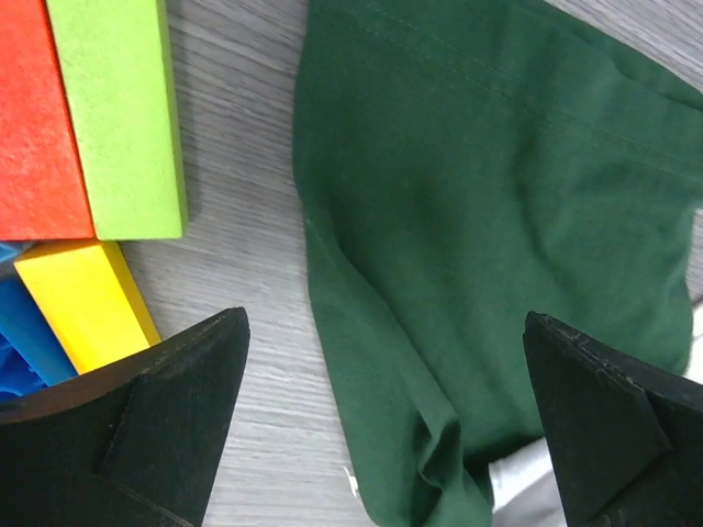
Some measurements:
Point (225,109) or point (298,298), which one's closer?
point (225,109)
Please tell me the depth of point (57,360) as seen from the camera. Use inches. Number only.
6.3
Where along the depth axis is point (395,164), counting from the camera? Use inches. Number only.
6.2
What's the distance from my viewpoint to point (257,111)? Use inches. Number only.
5.9
What's the length of the vector from point (225,109) to point (57,360)? Use inches. Number only.
3.8
